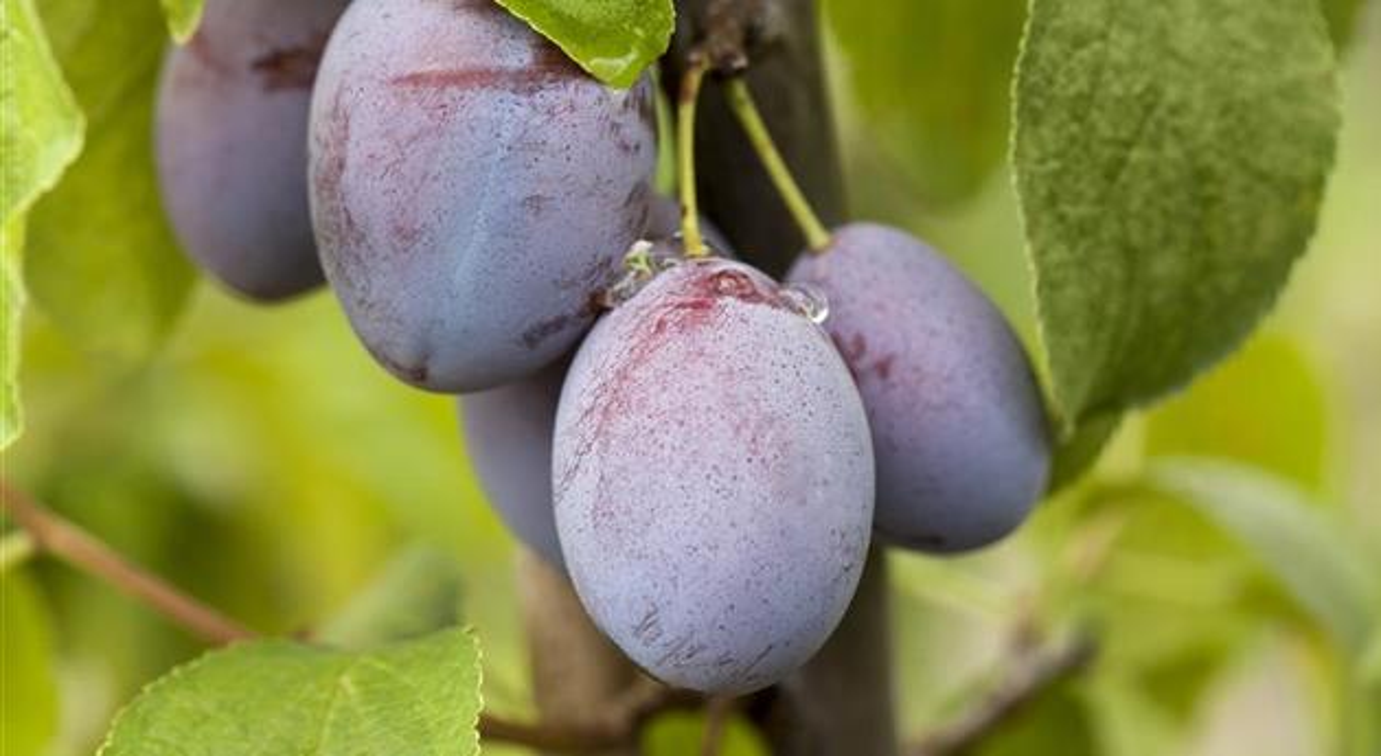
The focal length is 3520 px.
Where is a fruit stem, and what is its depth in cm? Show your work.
Location: (689, 156)
Edge pixels: (689, 257), (691, 58)
Span in pixels = √((691 - 689)² + (257 - 58)²) = 199 px
True span ≈ 2.1 cm
Depth = focal length × true span / span in pixels = 3520 × 2.1 / 199 = 37.1 cm
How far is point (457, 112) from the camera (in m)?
0.352
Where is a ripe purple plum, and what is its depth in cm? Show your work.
Location: (711, 478)
Edge pixels: (698, 264), (728, 693)
Span in pixels = √((728 - 698)² + (693 - 264)²) = 430 px
True span ≈ 4.2 cm
Depth = focal length × true span / span in pixels = 3520 × 4.2 / 430 = 34.4 cm
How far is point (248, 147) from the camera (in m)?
0.401
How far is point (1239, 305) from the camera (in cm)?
40.9
